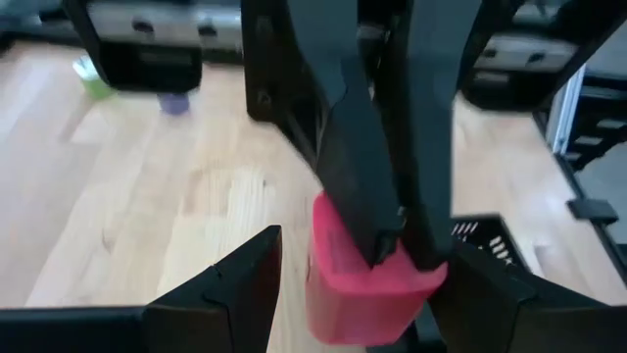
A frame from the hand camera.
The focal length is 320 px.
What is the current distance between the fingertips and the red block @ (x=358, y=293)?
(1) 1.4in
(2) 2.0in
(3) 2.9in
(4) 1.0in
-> 1
